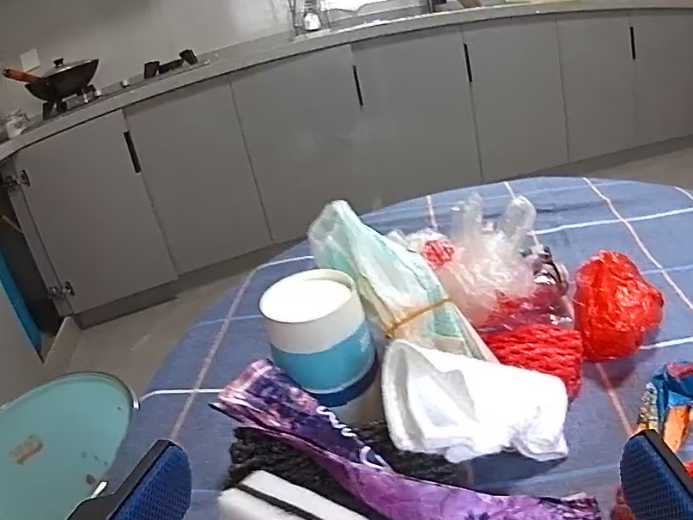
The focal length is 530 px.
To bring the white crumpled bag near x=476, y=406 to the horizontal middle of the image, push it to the left.
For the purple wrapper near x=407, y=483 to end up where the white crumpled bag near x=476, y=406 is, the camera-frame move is 3 centimeters right, 3 centimeters up and 1 centimeter forward.
